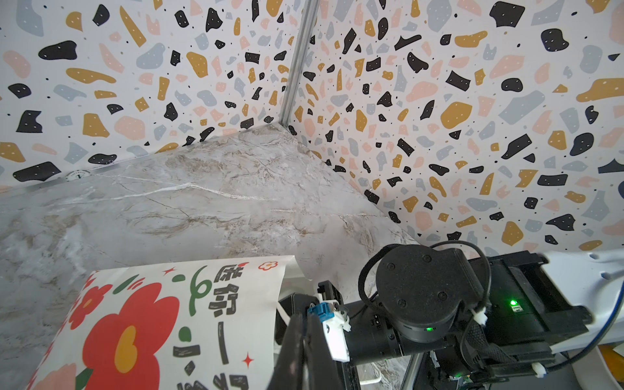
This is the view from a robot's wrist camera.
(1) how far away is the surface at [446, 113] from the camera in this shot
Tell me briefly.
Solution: About 56.0 cm.
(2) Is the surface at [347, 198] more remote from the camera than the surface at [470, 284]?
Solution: yes
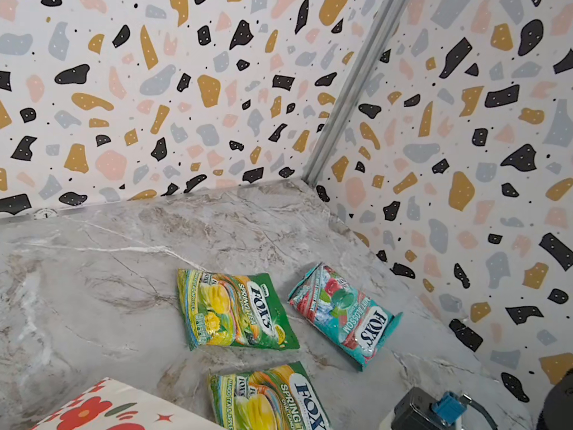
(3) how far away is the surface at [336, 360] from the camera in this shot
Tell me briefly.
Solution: About 57.4 cm.
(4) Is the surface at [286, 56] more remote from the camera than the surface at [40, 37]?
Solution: yes
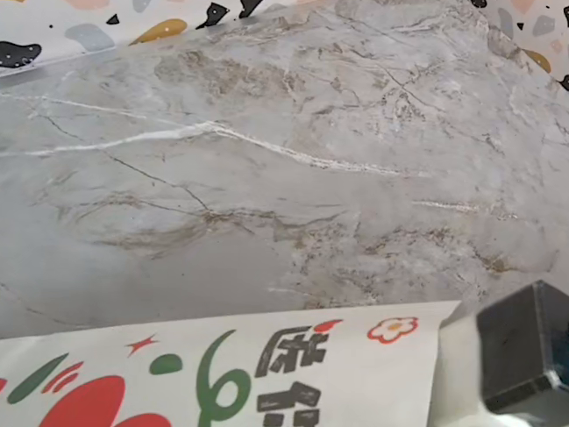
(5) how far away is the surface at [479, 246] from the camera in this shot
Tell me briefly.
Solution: About 52.6 cm.
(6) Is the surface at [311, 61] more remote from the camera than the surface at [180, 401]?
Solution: yes
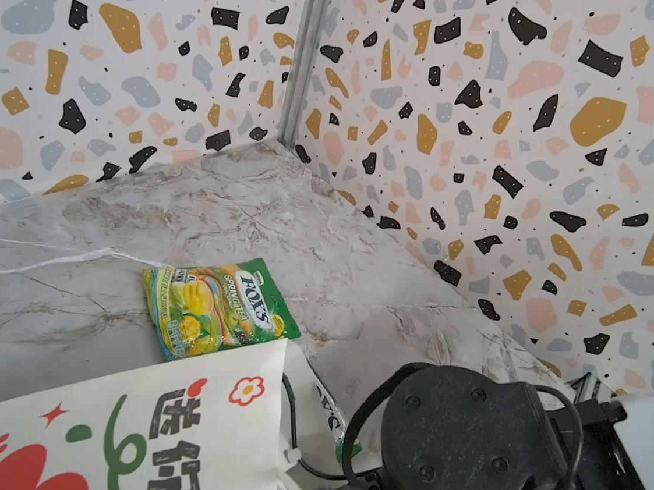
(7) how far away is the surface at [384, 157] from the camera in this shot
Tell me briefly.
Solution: About 77.1 cm.
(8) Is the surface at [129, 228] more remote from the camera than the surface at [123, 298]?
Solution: yes
